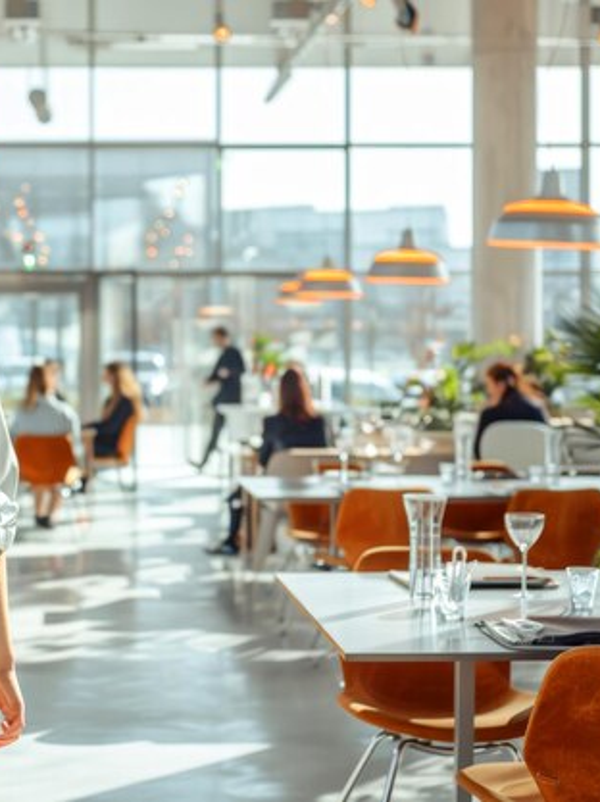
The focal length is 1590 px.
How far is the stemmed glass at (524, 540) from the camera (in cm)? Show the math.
Opposite edges: (524, 512), (524, 615)
Actual span ~ 23.5 cm
Span in the image = 615 - 512 = 103 px
Depth = focal length * actual span / span in the image = 1590 * 23.5 / 103 = 362.8 cm
